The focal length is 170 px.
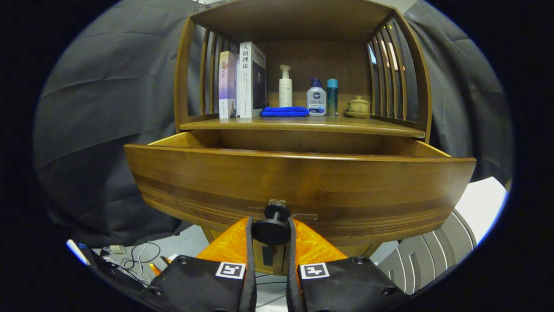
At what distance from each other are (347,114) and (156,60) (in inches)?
43.33

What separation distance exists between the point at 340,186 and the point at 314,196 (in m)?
0.030

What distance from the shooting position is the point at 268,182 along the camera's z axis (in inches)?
6.37

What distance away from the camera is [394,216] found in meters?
0.154

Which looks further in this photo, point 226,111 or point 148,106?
point 148,106

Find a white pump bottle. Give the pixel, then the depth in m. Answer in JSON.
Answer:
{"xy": [285, 87], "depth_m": 0.484}

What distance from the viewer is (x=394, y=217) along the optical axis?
155 mm

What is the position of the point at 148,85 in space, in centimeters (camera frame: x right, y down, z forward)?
(-72.6, -45.8, 63.5)

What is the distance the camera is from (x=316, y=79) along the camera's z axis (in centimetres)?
45.2

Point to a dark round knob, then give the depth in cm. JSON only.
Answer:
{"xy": [273, 228], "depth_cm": 12.9}

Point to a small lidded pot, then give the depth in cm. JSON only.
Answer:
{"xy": [358, 106], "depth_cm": 45.1}

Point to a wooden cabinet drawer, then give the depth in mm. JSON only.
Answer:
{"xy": [300, 183], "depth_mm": 157}

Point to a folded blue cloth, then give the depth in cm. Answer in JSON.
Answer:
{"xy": [284, 111], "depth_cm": 45.9}

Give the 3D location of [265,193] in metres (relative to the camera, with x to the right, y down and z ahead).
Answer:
(-0.012, 0.045, 0.168)

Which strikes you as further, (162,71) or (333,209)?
(162,71)

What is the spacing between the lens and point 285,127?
0.290m

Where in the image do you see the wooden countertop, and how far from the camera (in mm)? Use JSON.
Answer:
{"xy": [366, 125], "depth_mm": 279}

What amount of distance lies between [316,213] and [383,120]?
0.415m

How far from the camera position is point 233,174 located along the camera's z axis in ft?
0.541

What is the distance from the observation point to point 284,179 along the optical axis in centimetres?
15.8

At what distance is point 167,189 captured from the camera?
189mm

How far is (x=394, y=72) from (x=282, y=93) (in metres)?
0.358
